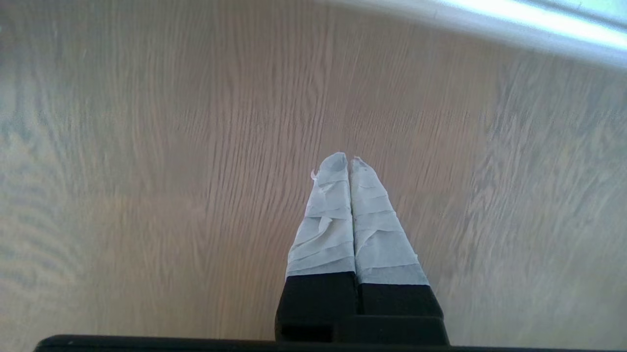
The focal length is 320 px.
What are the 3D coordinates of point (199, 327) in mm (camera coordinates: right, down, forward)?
(-157, 203, 435)

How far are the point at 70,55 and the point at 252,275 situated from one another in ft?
1.024

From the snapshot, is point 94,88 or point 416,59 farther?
point 416,59

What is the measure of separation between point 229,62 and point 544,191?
22.07 inches

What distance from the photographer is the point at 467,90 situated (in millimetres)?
421

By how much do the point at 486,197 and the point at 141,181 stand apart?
1.630 ft

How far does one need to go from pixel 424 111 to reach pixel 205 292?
1.217 feet

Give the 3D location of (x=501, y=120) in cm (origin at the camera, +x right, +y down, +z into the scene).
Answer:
(27.4, -8.9, 45.9)

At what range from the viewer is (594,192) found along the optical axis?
1.965 ft

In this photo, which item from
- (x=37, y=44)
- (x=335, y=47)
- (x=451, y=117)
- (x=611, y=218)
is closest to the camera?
(x=37, y=44)

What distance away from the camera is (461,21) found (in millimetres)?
356

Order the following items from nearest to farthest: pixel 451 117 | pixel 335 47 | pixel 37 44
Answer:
1. pixel 37 44
2. pixel 335 47
3. pixel 451 117

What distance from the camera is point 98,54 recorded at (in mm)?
282

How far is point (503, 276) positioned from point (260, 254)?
0.490 meters

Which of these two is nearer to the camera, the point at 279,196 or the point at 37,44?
the point at 37,44

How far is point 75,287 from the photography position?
0.359m

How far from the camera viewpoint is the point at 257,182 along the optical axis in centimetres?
37.8

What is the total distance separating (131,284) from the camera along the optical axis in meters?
0.379

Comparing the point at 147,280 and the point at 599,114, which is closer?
the point at 147,280

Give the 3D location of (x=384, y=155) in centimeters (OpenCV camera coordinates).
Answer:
(9.4, -3.3, 42.0)

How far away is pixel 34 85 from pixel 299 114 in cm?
24.5

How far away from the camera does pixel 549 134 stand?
0.501 m

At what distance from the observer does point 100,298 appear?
0.373 m
